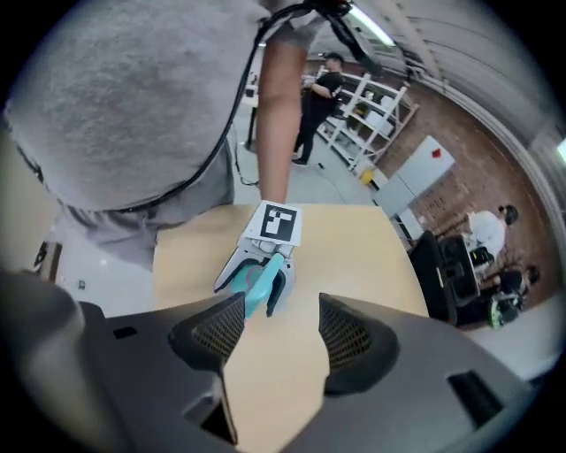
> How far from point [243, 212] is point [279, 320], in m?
0.31
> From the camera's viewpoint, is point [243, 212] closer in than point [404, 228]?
Yep
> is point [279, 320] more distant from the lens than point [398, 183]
Nope
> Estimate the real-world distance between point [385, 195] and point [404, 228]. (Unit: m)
0.90
